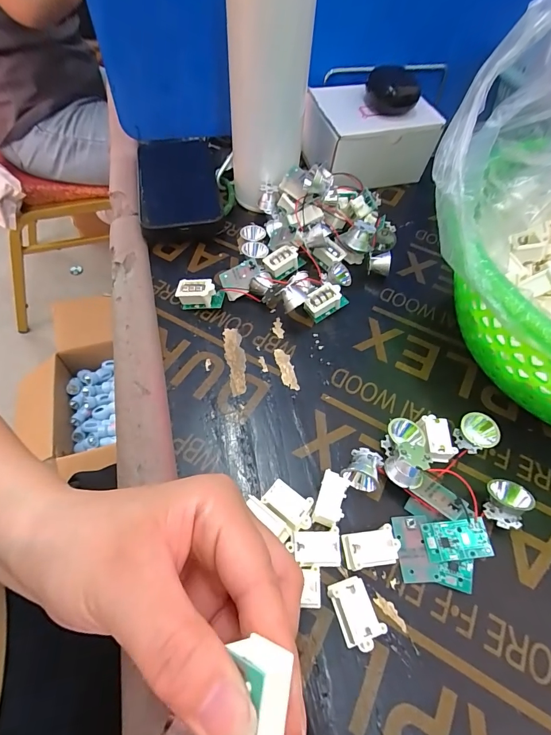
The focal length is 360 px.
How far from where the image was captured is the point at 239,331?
10.96 inches

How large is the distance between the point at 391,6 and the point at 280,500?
1.439 ft

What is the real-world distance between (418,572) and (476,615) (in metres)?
0.032

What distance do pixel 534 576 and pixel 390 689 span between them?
0.099m

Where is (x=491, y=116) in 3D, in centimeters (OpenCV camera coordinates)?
(12.1, -14.0, 19.9)

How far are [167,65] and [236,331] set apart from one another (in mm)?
254

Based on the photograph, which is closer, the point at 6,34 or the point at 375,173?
the point at 375,173

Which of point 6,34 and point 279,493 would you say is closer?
point 279,493

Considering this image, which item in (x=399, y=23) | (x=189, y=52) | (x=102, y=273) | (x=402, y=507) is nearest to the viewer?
(x=402, y=507)

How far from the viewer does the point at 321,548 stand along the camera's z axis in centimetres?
18.6

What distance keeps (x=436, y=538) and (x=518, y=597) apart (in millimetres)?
49

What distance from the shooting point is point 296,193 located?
315 mm

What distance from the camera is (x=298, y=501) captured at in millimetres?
197

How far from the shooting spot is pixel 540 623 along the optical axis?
0.182 m

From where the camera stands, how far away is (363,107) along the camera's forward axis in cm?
36.2

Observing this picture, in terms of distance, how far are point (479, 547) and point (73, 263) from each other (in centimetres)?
152.2

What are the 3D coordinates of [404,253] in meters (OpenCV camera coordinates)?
(0.123, -0.108, 0.338)

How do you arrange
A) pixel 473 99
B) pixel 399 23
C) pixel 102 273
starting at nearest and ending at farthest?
1. pixel 473 99
2. pixel 399 23
3. pixel 102 273

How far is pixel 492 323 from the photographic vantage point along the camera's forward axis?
206 mm

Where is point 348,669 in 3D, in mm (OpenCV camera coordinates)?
(35, 142, 168)

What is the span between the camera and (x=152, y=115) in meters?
0.402

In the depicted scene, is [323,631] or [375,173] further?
[375,173]

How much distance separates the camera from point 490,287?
0.176m
